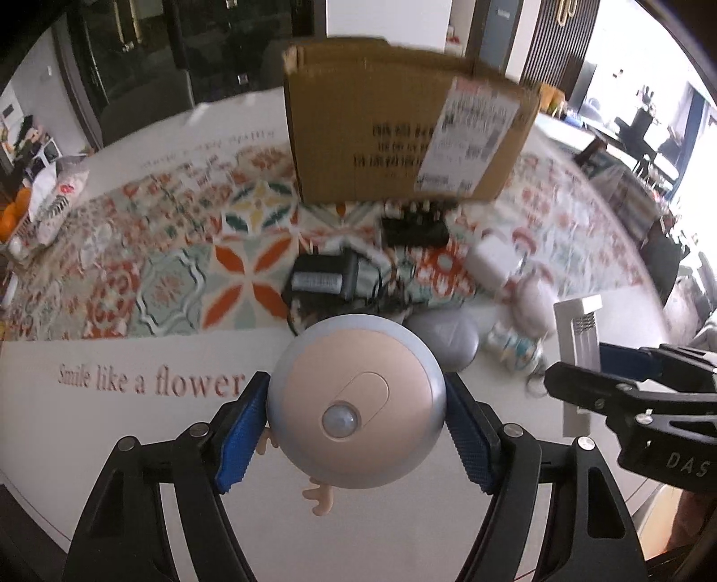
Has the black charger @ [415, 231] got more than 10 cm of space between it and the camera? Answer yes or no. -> yes
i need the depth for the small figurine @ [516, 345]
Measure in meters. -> ~0.191 m
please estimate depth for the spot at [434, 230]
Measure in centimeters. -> ~24.2 cm
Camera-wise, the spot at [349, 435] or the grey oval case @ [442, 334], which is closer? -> the spot at [349, 435]
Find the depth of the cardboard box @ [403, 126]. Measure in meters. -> ~0.198 m
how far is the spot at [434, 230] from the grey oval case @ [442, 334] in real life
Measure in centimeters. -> ~10.5 cm
